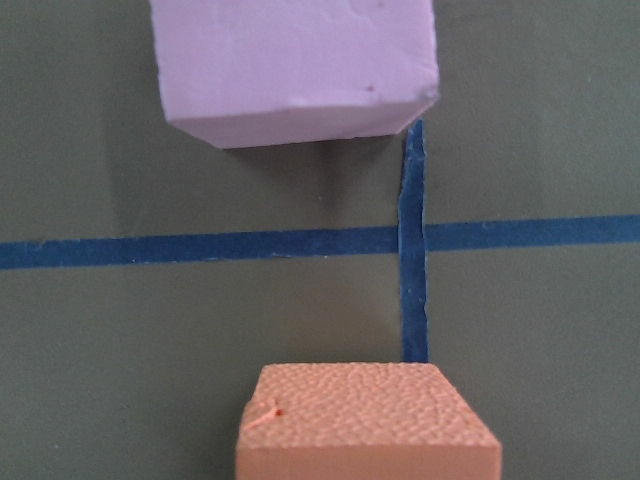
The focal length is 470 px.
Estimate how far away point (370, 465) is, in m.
0.10
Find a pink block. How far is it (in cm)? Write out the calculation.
Pixel: (258, 72)
Opposite edges: (159, 74), (437, 74)
Size in pixels = 437 - 159 = 278 px
Physical size: about 6.1 cm
Distance = focal length * physical size / size in pixels = 470 * 6.1 / 278 = 10.3 cm
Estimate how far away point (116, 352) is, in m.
0.17
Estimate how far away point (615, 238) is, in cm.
16.7
